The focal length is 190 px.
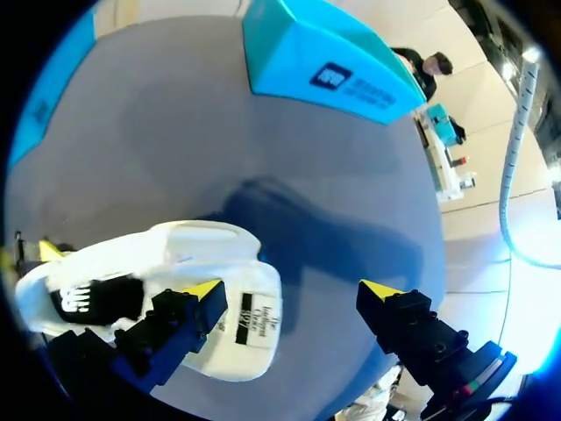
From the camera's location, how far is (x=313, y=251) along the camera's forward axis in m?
0.247

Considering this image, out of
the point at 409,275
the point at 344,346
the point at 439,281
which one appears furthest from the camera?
the point at 439,281

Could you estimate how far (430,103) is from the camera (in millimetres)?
1022

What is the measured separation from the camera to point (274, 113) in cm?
24.9

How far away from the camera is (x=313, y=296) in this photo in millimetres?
236

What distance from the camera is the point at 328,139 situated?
0.959ft

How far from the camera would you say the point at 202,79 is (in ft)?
0.649

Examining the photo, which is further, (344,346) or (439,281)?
(439,281)

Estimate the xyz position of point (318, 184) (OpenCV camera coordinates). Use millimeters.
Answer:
(38, -46, 267)

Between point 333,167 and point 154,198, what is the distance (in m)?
0.258

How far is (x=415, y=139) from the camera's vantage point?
52.8cm

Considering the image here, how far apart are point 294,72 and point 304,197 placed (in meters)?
0.185

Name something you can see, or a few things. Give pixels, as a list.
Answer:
- white tongue (249, 329)

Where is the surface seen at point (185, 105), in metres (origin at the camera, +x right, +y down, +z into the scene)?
(-0.144, -0.148, 0.184)

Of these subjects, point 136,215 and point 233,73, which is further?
point 233,73

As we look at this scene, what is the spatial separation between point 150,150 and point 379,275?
40.9cm

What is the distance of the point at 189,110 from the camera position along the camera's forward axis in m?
0.187

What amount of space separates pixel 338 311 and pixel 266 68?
367 millimetres
